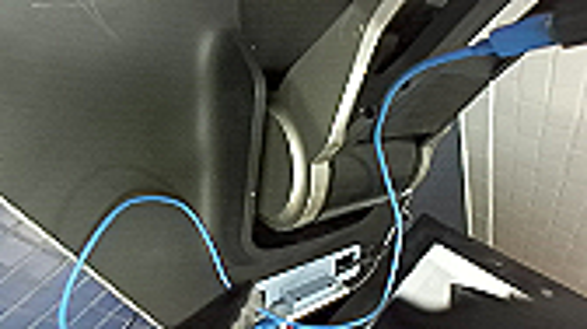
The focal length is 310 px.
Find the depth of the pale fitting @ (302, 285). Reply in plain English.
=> The camera is 41.0 cm from the pale fitting @ (302, 285).
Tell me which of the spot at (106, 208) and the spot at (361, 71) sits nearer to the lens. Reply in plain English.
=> The nearer one is the spot at (361, 71).
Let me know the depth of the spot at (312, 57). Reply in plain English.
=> About 23.2 cm.
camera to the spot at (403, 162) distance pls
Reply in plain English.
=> It's 31.9 cm away.
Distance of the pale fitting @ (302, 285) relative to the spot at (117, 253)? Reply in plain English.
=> 23.3 cm or so.
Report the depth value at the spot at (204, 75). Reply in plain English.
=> Its depth is about 26.6 cm.
